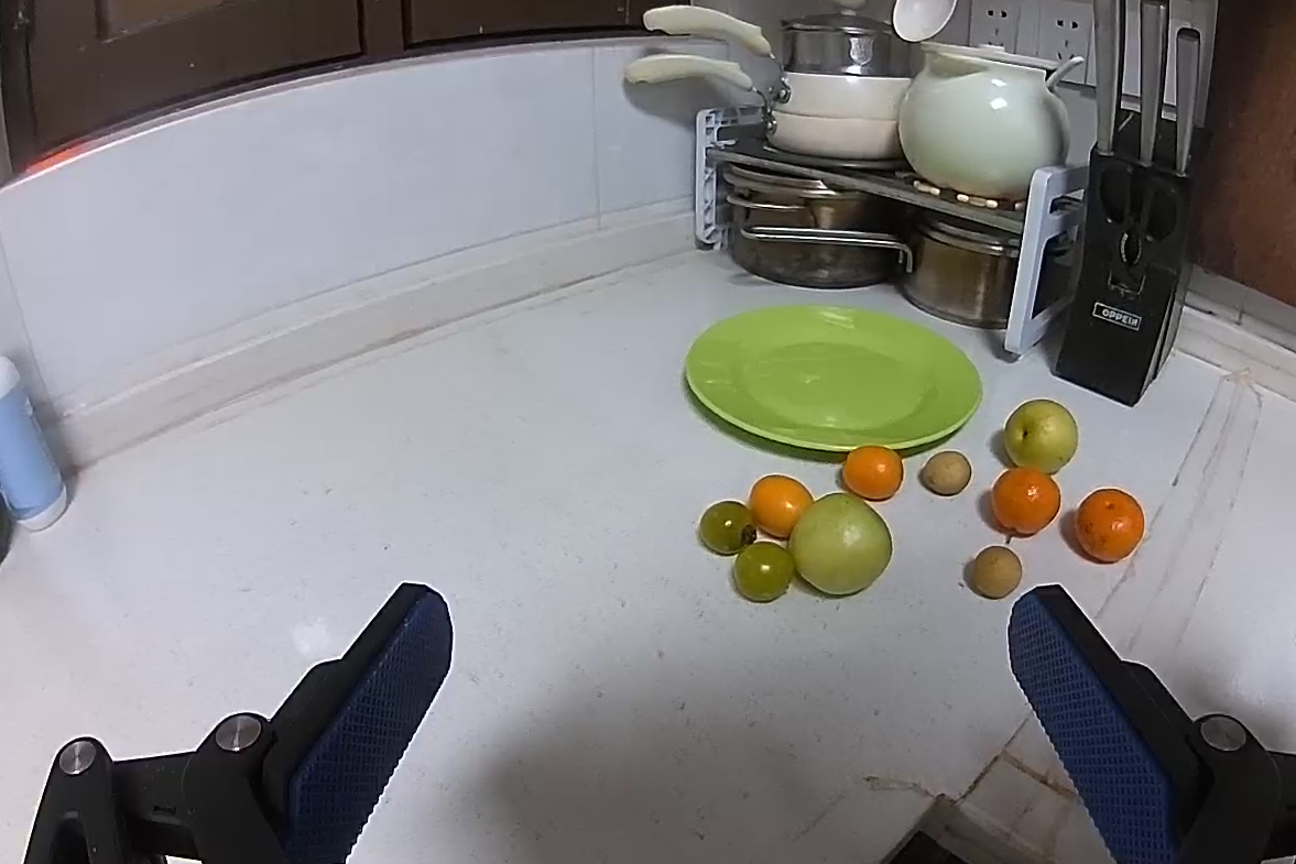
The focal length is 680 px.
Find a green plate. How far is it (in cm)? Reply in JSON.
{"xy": [814, 378], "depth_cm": 51.9}
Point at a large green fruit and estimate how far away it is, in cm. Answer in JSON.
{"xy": [838, 542], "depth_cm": 31.4}
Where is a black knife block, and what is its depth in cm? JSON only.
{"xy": [1132, 279], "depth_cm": 46.9}
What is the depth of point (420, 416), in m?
0.469
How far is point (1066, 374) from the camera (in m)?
0.533
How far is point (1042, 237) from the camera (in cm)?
49.3
